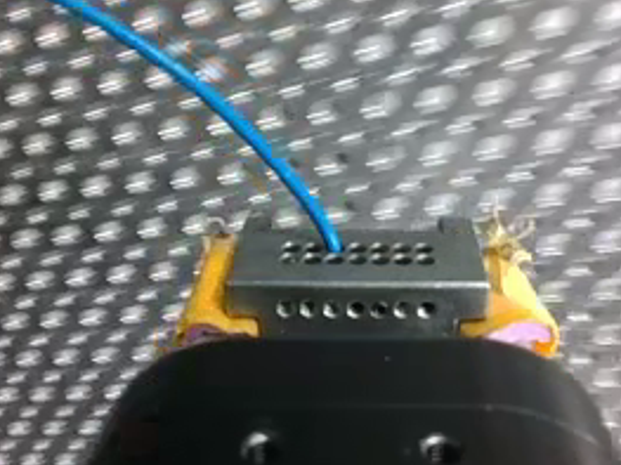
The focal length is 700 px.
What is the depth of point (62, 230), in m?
0.300
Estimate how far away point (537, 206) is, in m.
0.259
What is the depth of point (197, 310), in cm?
12.1
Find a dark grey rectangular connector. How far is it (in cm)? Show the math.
Position in the image: (402, 286)
Opposite edges: (230, 277), (485, 279)
Span in pixels = sqrt((485 - 230)^2 + (279 - 277)^2) = 255 px
True span: about 4.3 cm
Distance from the camera = focal length * true span / span in pixels = 700 * 4.3 / 255 = 11.8 cm
